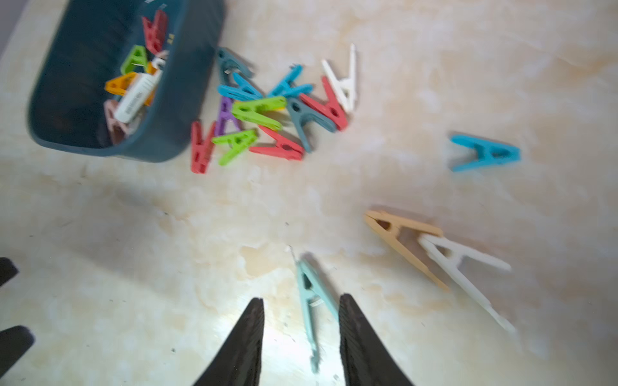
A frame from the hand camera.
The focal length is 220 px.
| the pale teal A-shaped plastic clothespin @ x=305, y=300 lateral displacement from the jaws (millimetres; positive means right) | +1 |
| the pale teal A-shaped plastic clothespin @ x=305, y=300 forward distance from tips along the gripper's axis (millimetres) | 65 |
